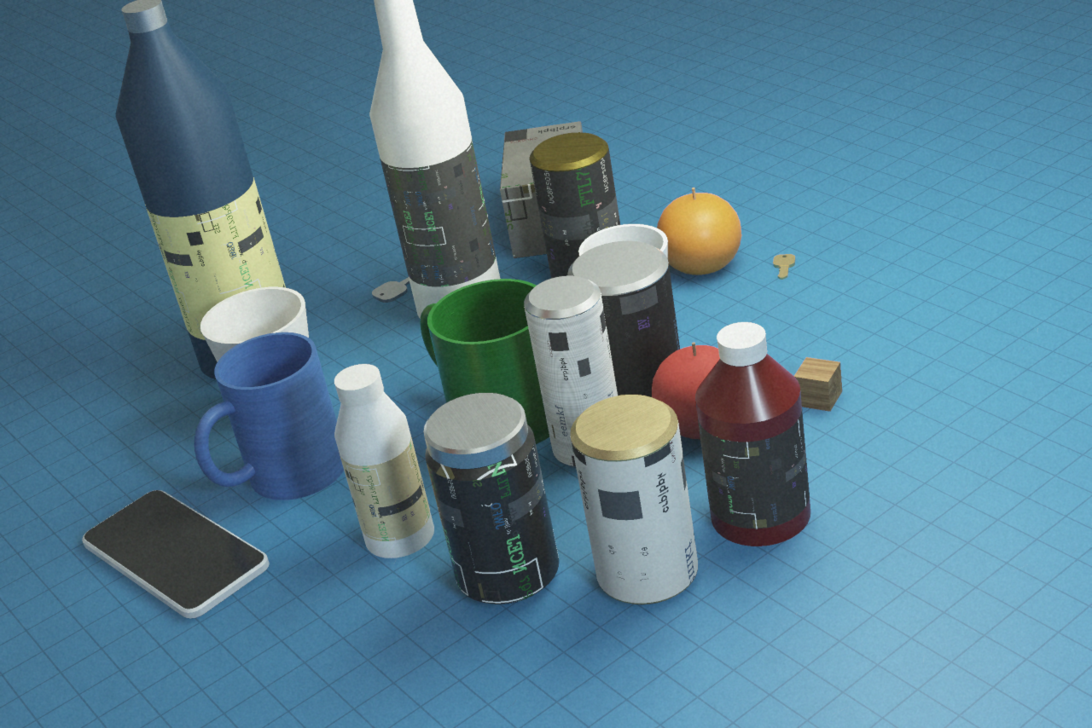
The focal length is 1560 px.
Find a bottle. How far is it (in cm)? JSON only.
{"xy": [380, 465], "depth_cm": 102.4}
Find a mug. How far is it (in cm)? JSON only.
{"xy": [275, 418], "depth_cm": 110.3}
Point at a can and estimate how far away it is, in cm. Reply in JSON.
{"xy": [572, 194], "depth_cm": 126.8}
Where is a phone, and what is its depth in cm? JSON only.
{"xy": [176, 553], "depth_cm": 109.6}
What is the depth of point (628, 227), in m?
1.235
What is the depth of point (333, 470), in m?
1.149
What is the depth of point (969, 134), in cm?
145.4
